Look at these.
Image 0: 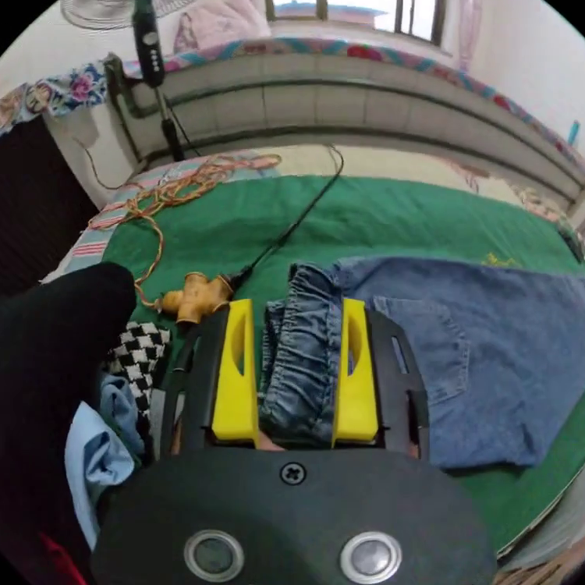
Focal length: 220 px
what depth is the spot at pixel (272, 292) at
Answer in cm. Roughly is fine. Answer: Roughly 29 centimetres
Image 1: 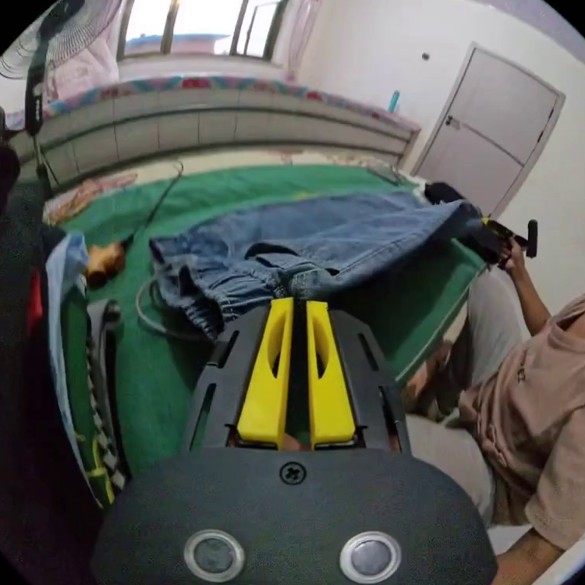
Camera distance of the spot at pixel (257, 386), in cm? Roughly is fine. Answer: Roughly 7 centimetres
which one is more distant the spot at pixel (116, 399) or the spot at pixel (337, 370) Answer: The spot at pixel (116, 399)
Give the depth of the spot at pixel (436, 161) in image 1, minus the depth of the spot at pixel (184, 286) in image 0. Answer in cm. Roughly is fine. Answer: 157 centimetres
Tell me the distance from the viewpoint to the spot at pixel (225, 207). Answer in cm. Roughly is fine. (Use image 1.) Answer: Roughly 48 centimetres
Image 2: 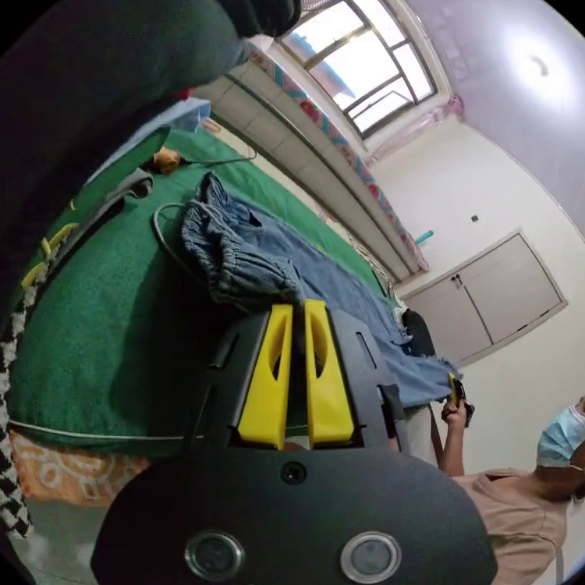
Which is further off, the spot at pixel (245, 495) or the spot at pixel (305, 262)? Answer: The spot at pixel (305, 262)
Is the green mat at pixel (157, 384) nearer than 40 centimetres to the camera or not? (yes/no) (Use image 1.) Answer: Yes
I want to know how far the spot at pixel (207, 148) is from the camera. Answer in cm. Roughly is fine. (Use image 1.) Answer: Roughly 100 centimetres
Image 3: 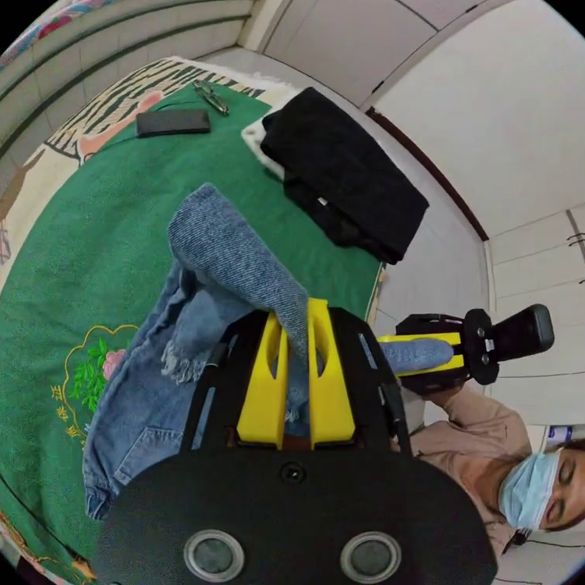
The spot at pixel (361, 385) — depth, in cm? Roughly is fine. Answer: Roughly 7 centimetres
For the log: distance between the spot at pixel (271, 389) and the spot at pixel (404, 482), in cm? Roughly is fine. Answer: Roughly 5 centimetres
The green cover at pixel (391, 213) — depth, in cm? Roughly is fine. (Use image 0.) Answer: Roughly 35 centimetres
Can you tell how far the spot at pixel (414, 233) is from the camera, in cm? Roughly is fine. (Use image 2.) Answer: Roughly 262 centimetres
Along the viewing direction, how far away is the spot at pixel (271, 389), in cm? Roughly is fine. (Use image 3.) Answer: Roughly 7 centimetres
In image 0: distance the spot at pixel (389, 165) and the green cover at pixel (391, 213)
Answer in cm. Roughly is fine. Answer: Roughly 22 centimetres
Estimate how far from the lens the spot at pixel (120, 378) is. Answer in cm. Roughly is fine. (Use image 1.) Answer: Roughly 21 centimetres
